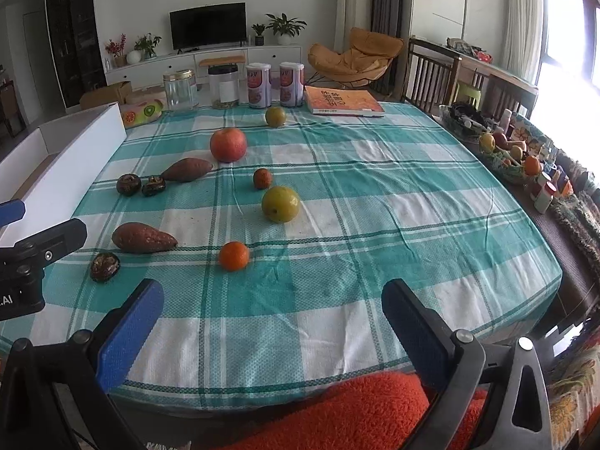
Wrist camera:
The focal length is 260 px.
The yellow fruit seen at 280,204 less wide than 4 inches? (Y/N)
Y
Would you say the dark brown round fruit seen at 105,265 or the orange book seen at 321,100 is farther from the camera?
the orange book
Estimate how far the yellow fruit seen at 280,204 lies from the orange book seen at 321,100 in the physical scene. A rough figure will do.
18 inches
